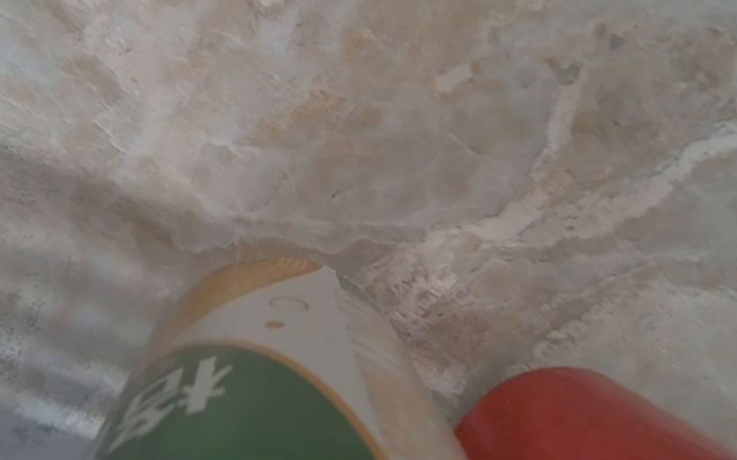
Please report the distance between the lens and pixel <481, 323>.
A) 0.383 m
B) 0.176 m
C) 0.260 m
B
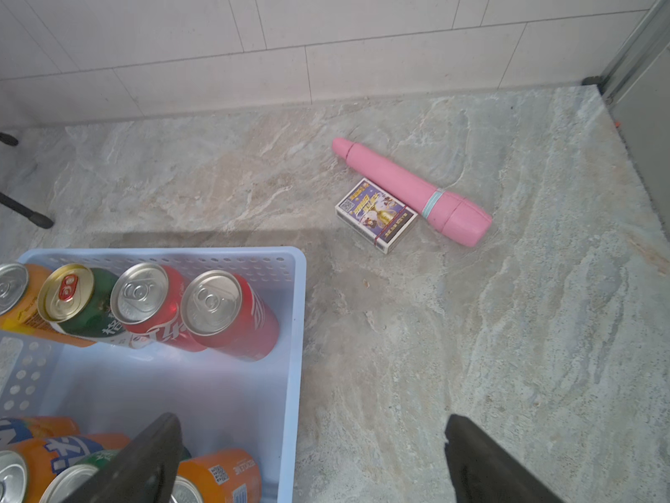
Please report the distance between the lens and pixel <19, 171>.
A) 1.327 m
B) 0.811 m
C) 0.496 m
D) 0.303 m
C
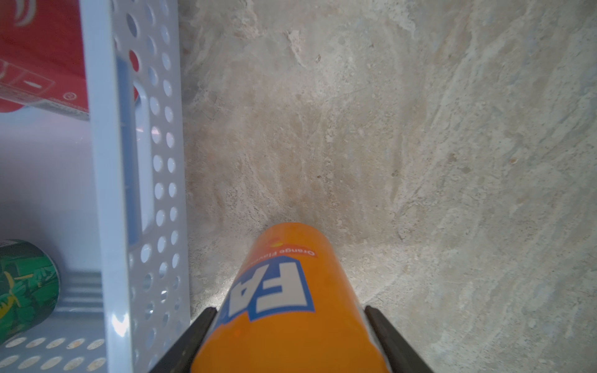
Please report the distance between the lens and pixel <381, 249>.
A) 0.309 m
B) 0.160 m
B
